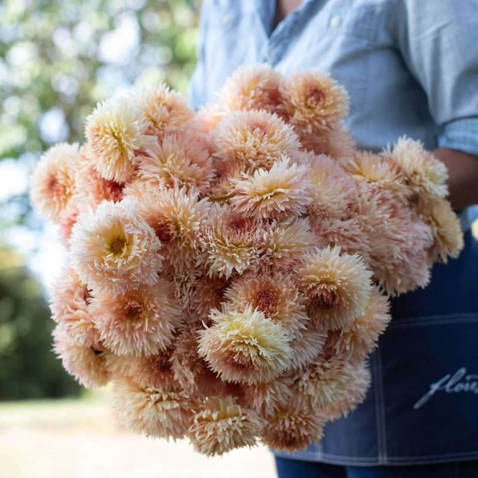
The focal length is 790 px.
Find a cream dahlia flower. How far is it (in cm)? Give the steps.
Pixel: (114, 248)
Edges: (88, 211), (140, 285)
Span in pixels = √((140 - 88)² + (285 - 211)²) = 90 px
True span ≈ 9.3 cm
Depth = focal length × true span / span in pixels = 790 × 9.3 / 90 = 81.6 cm
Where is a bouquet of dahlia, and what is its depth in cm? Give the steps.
Pixel: (236, 256)
Edges: (54, 316), (446, 187)
Span in pixels = √((446 - 54)² + (316 - 187)²) = 413 px
True span ≈ 46.1 cm
Depth = focal length × true span / span in pixels = 790 × 46.1 / 413 = 88.2 cm
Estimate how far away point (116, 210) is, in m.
0.806
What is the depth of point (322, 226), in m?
0.901
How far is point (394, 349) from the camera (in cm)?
116.8
